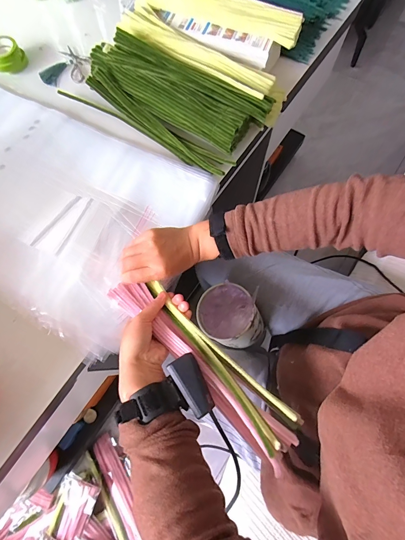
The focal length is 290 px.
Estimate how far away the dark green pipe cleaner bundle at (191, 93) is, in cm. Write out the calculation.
Endpoints: (93, 49), (262, 125)
Physical span ≈ 31.8 cm
Span in the image = sqrt((262 - 93)^2 + (125 - 49)^2) = 185 px
Depth = focal length * physical span / span in the image = 290 * 31.8 / 185 = 49.8 cm
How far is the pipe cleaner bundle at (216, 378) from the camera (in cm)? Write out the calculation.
Endpoints: (121, 283), (287, 449)
Physical span ≈ 30.4 cm
Span in the image = sqrt((287 - 121)^2 + (449 - 283)^2) = 235 px
Depth = focal length * physical span / span in the image = 290 * 30.4 / 235 = 37.5 cm
